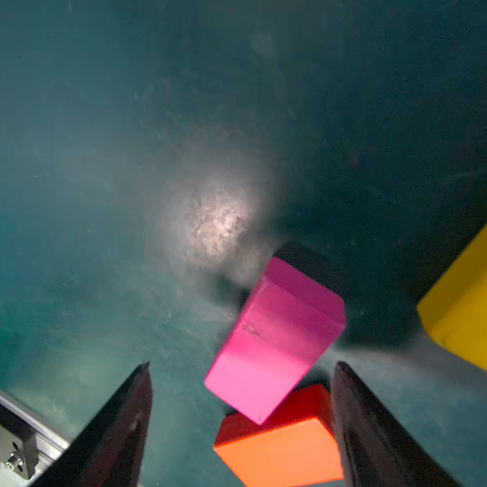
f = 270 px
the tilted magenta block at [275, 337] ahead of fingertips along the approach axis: 6mm
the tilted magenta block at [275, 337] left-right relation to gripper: Right
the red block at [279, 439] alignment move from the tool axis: Right: 18mm and down: 31mm
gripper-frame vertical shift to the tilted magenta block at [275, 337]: Up: 17mm
